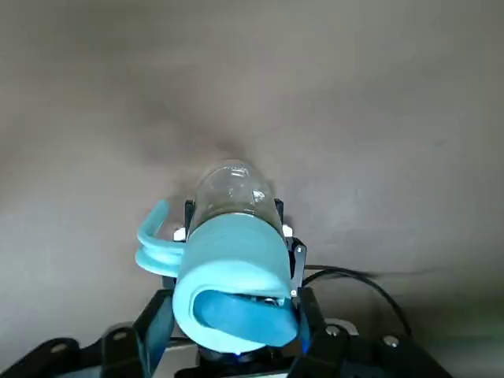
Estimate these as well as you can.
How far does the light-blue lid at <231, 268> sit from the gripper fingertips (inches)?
1.1

